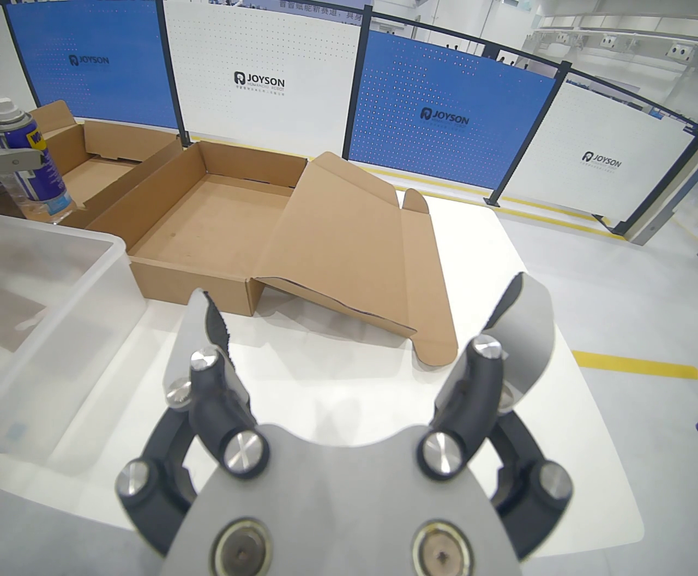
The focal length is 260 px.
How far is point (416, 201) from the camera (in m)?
0.539
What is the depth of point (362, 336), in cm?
32.5
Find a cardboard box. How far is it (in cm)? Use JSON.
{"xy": [226, 221], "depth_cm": 43.1}
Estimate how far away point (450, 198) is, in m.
2.352
